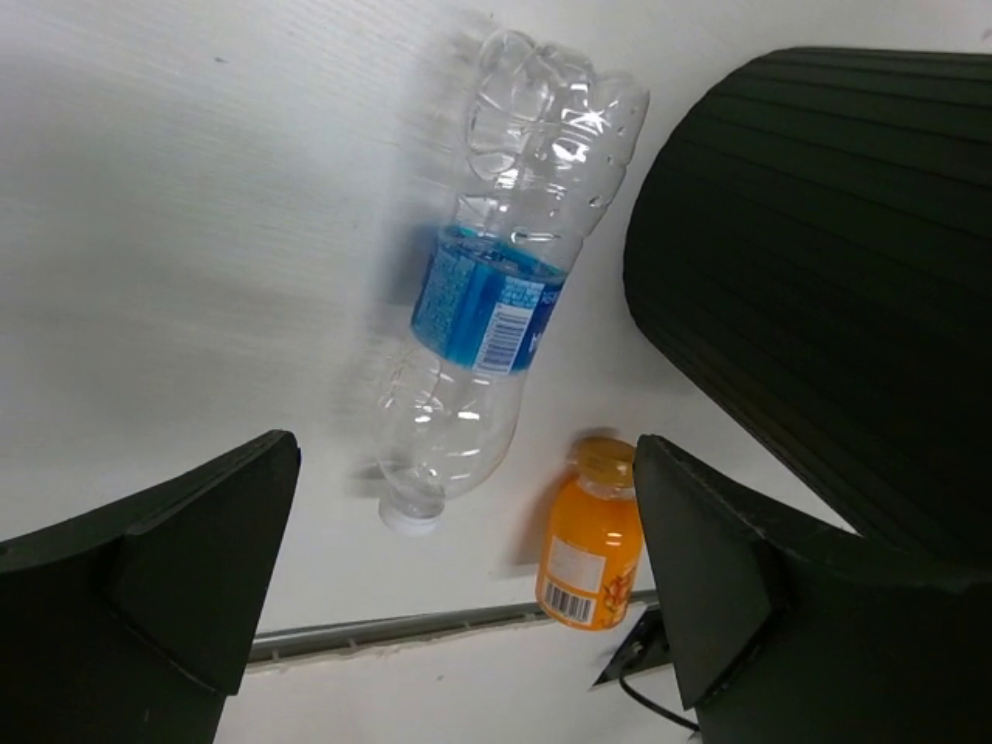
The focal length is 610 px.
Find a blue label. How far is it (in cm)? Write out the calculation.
Pixel: (487, 301)
Opposite edges: (465, 366), (506, 243)
Apparent size = sqrt((506 - 465)**2 + (366 - 243)**2) = 130 px
Physical size ~ 5.2 cm
Depth = focal length * physical size / apparent size = 610 * 5.2 / 130 = 24.4 cm
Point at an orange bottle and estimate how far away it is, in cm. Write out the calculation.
Pixel: (594, 541)
Opposite edges: (575, 626), (616, 441)
Apparent size = sqrt((616 - 575)**2 + (626 - 441)**2) = 189 px
Physical size ~ 12.2 cm
Depth = focal length * physical size / apparent size = 610 * 12.2 / 189 = 39.4 cm
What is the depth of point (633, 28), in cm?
26.2
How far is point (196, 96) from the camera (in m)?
0.204
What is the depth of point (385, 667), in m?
0.434
